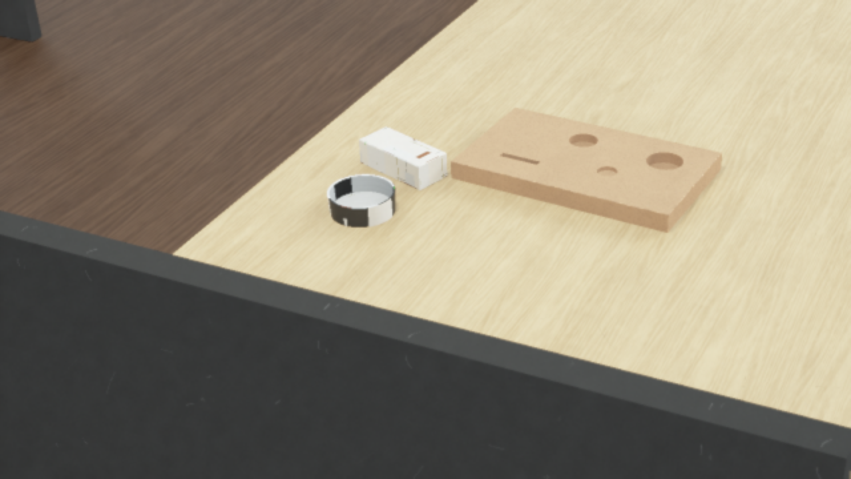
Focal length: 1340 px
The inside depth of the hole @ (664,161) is 0.010 metres.
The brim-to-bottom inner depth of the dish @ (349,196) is 0.015 metres.
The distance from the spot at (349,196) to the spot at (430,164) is 0.075 metres.
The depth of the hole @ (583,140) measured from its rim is 0.008 metres.
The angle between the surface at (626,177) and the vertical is 90°.
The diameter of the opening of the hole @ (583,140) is 0.026 metres.
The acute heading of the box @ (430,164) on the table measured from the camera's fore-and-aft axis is 42°.
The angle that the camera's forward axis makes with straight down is 58°.
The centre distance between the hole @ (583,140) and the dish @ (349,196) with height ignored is 0.210 metres.
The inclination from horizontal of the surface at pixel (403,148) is 0°.
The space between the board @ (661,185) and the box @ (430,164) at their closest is 0.004 metres.
